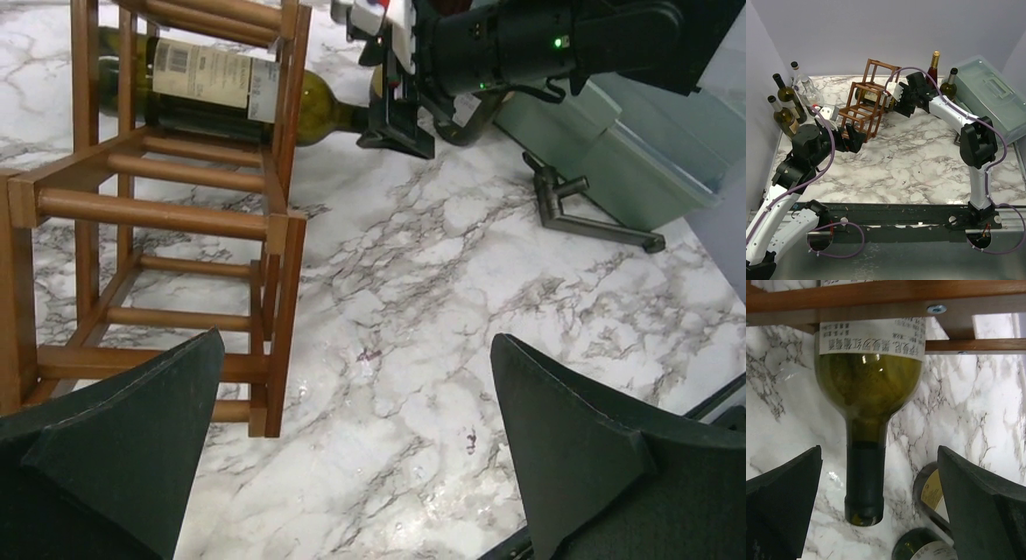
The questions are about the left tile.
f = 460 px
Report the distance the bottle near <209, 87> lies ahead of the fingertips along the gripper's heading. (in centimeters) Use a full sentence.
Only counting the approach direction, the bottle near <209, 87> is forward of the fingertip plane by 30.3 centimeters.
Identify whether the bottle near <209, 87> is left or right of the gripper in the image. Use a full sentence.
In this image, the bottle near <209, 87> sits on the gripper's left.
